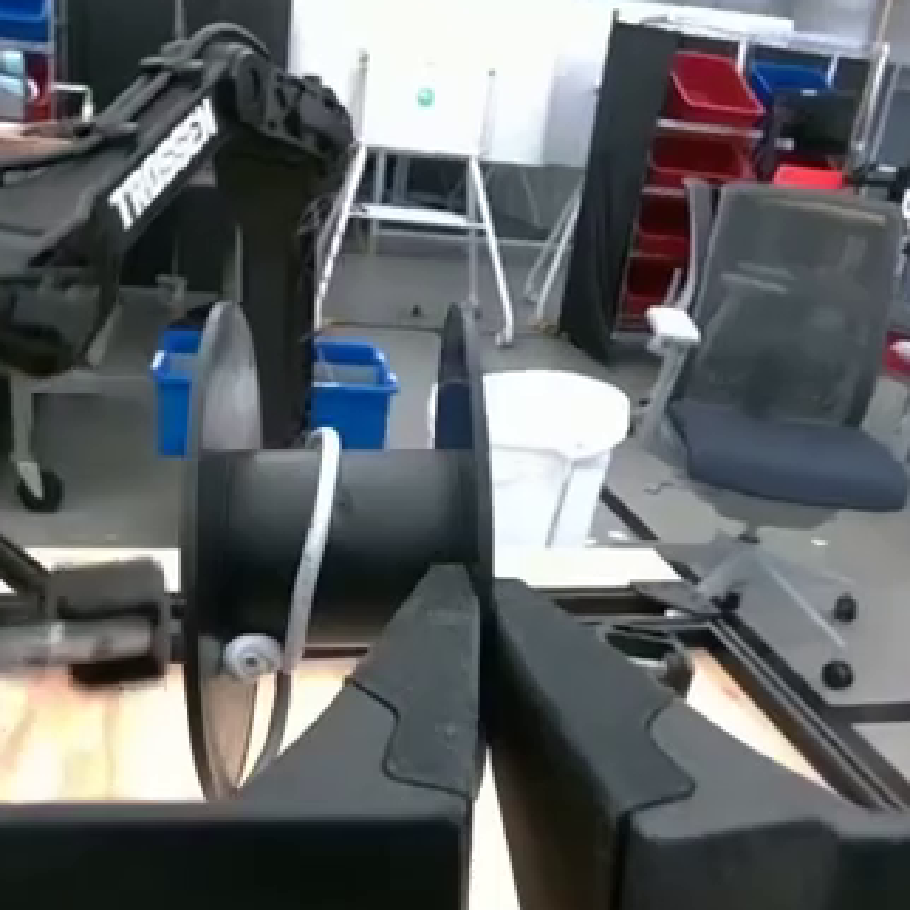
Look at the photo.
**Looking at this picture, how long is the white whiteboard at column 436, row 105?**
It comes to about 64.2 centimeters.

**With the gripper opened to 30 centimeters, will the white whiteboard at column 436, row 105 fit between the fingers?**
no

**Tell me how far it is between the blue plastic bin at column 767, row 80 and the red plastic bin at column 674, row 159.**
I get 62.3 centimeters.

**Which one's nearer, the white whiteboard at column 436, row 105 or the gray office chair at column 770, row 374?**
It's the gray office chair.

